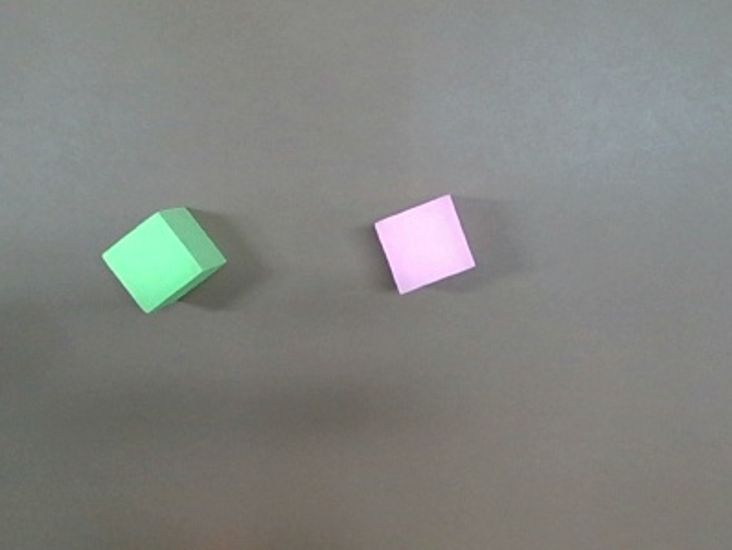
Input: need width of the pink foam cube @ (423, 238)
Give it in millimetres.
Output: Something like 63mm.
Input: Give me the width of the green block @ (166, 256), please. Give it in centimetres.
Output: I'd say 8cm.
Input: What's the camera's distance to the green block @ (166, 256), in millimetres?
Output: Its depth is about 554mm.
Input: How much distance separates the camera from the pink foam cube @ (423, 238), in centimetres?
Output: About 55cm.
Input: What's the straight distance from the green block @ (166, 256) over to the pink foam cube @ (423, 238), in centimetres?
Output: Approximately 20cm.
